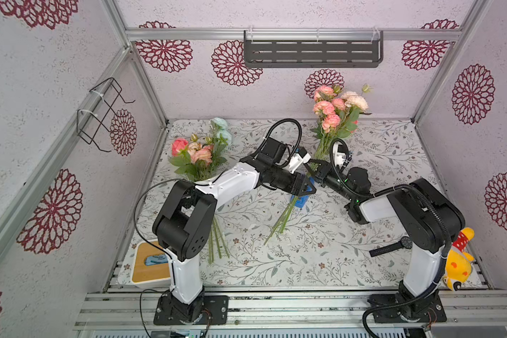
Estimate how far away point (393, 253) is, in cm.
85.6
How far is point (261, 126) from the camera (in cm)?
122.5
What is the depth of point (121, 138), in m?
0.96
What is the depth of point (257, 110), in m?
1.25
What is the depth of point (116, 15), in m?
0.88
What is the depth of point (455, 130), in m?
1.02
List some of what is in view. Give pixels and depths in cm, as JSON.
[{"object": "mixed pastel flower bouquet", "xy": [198, 158], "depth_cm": 100.9}]
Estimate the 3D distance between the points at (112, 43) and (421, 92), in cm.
122.9
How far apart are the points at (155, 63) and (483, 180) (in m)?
1.25
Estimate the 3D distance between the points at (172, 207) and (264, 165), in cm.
25.7
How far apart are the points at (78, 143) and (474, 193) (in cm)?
124.1
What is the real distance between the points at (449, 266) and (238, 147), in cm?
83.7
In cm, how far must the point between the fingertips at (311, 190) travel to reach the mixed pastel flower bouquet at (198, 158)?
44.5
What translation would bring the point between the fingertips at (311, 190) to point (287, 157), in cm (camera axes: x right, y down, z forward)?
-7.8, -10.9, -4.9
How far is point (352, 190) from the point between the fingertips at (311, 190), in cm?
15.6
